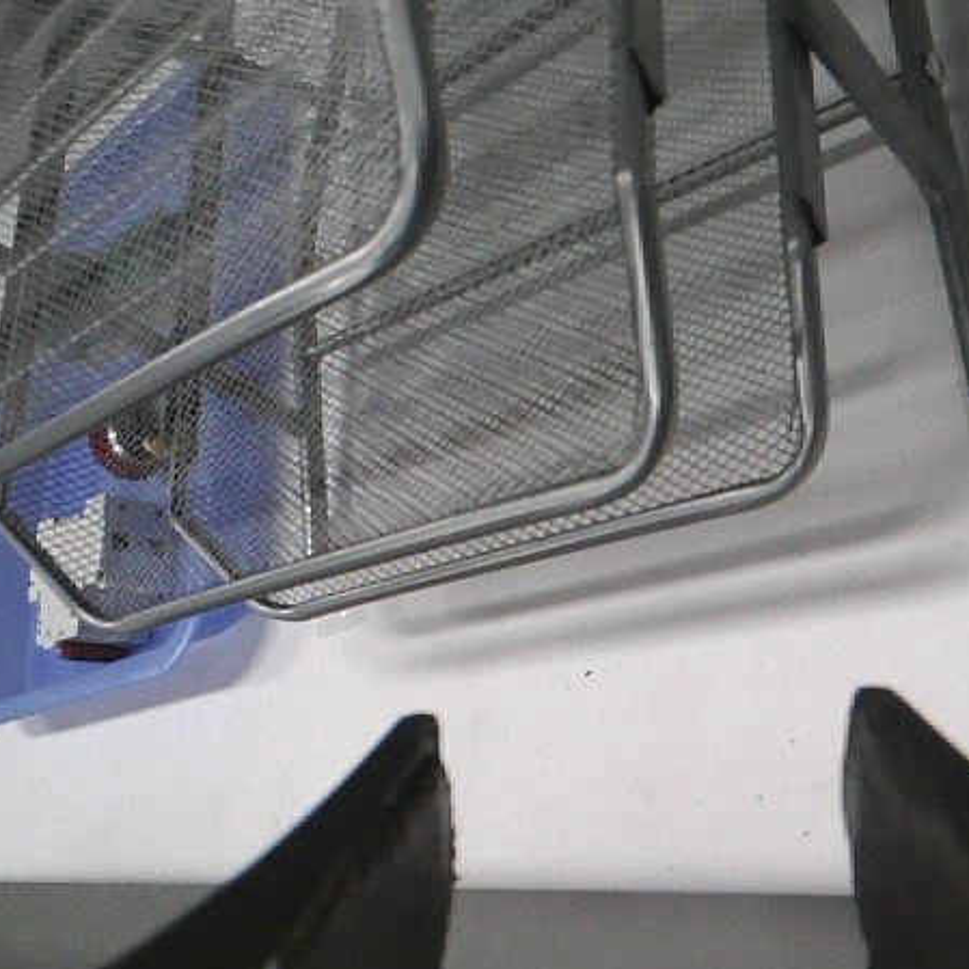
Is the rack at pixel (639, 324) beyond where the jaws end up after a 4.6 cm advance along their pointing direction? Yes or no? yes
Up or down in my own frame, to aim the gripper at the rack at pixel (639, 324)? up
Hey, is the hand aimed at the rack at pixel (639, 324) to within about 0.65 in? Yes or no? no
